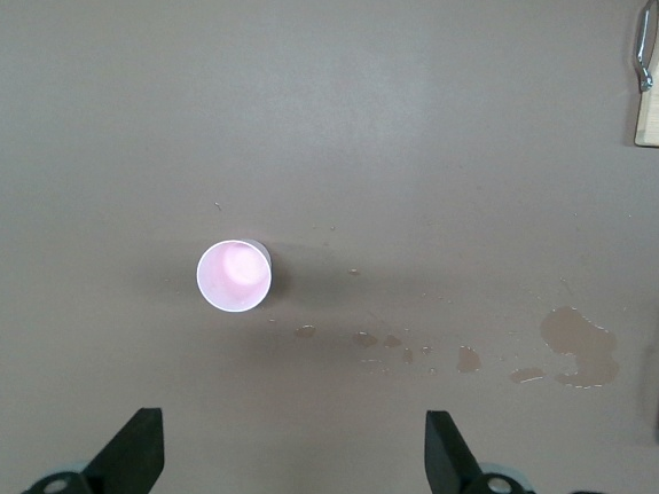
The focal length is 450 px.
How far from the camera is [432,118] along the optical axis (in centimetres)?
51.2

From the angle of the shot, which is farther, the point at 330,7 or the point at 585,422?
the point at 585,422

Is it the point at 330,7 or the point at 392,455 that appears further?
the point at 392,455

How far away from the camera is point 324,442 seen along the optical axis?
22.54 inches

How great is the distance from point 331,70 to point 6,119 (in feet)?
1.24

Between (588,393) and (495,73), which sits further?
(588,393)

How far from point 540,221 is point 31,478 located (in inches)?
28.74

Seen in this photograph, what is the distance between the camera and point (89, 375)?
0.55 meters

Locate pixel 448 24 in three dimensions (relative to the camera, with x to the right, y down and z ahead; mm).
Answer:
(133, -248, 496)

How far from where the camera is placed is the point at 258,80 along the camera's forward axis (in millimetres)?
502

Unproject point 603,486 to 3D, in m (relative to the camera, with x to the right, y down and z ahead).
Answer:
(0.365, 0.320, 0.587)

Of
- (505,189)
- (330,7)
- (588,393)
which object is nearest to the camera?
(330,7)

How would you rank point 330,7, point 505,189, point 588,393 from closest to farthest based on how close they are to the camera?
point 330,7
point 505,189
point 588,393

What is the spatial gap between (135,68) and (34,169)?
0.554 ft

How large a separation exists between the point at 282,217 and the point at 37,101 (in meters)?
0.31

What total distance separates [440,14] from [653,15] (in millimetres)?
235

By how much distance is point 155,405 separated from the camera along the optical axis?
56.2 centimetres

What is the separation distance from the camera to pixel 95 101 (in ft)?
1.65

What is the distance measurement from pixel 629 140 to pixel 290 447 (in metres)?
0.56

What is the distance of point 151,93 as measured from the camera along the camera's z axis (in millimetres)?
502

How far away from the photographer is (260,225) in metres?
0.53

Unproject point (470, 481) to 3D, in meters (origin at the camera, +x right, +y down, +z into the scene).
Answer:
(0.036, 0.060, 0.112)

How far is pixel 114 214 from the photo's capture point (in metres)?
0.52
